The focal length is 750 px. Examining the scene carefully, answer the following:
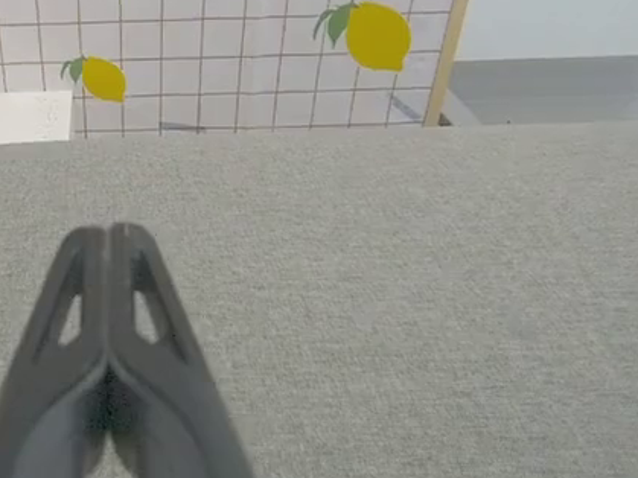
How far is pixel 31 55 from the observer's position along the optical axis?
2.732 feet

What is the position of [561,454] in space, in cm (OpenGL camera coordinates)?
(7.4, -6.9, -27.7)

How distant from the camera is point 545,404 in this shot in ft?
0.963

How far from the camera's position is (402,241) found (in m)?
0.359

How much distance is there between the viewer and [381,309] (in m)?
0.318

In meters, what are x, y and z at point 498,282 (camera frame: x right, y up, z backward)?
(0.070, -0.017, -0.343)

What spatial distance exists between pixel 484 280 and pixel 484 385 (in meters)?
0.061

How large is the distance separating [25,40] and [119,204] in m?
0.571

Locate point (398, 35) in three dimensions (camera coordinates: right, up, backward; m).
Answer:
(0.089, 0.246, -0.948)

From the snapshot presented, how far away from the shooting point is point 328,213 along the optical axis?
1.210 feet

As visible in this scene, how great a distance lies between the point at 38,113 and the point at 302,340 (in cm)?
64.2

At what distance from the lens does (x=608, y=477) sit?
273mm

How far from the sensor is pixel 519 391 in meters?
0.296

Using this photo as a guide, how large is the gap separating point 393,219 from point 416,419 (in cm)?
12.0

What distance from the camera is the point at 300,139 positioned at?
43.9 cm

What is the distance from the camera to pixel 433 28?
3.125 feet
